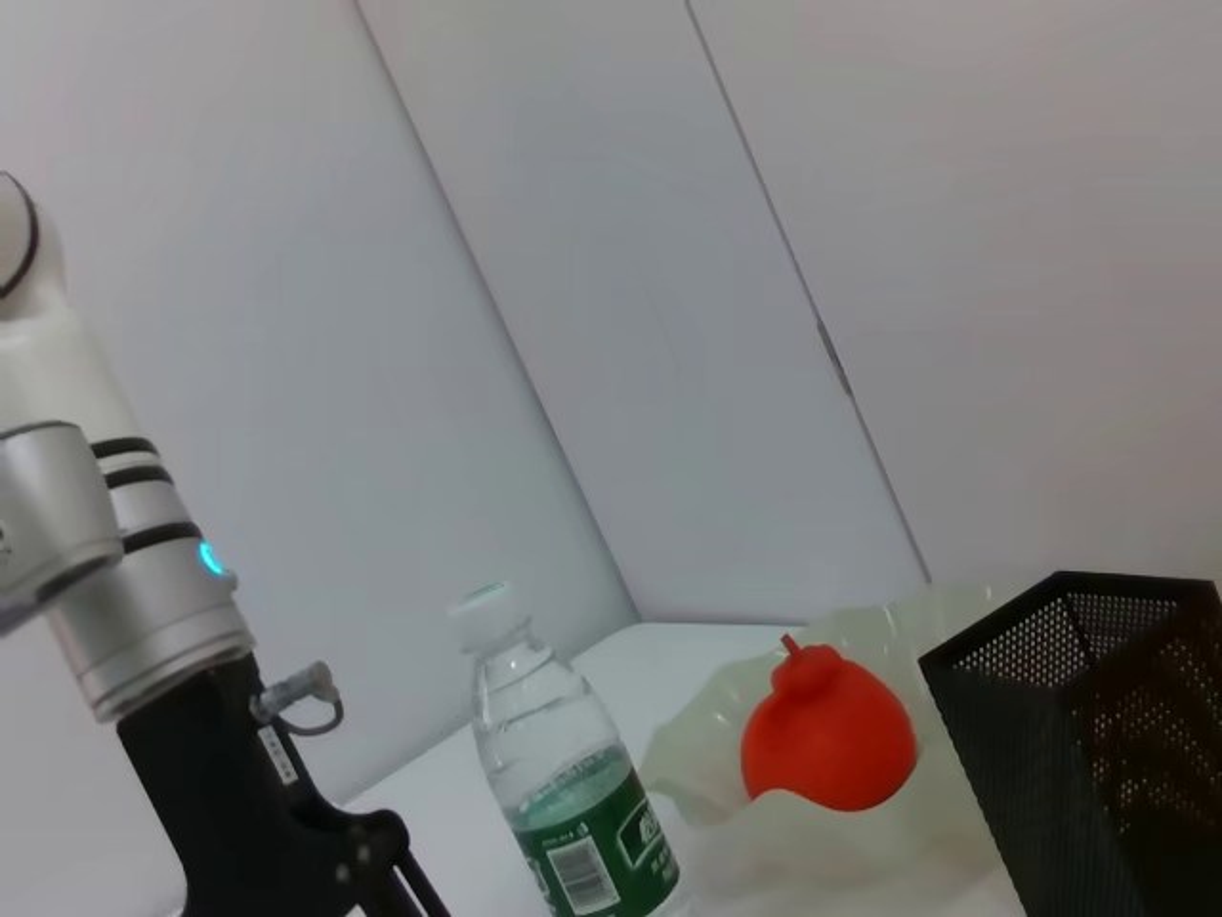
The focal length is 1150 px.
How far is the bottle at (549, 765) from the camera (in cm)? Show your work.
Real size ≈ 5.8 cm
Edge pixels: (493, 792), (617, 734)
Size in pixels = √((617 − 493)² + (792 − 734)²) = 137 px
Distance = focal length × real size ÷ size in pixels = 1150 × 5.8 ÷ 137 = 48.7 cm
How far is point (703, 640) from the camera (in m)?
0.918
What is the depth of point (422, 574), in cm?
98.4
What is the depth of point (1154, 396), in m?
0.531
